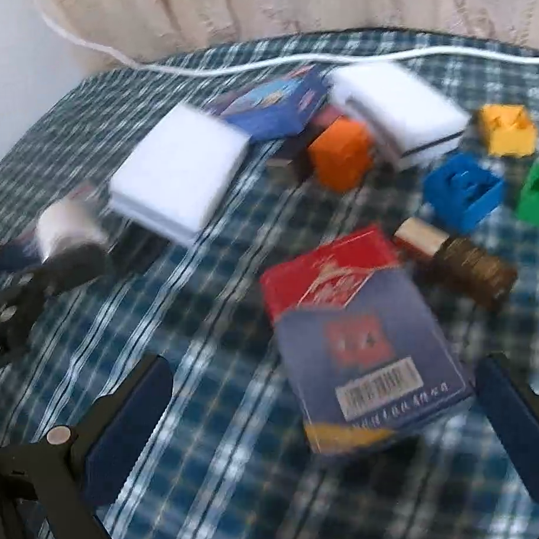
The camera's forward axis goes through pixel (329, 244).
Question: Report x, y, z in centimeters for the brown bottle, relative to the camera, with axes x right, y down, z forward.
Answer: (6.0, 0.6, 14.7)

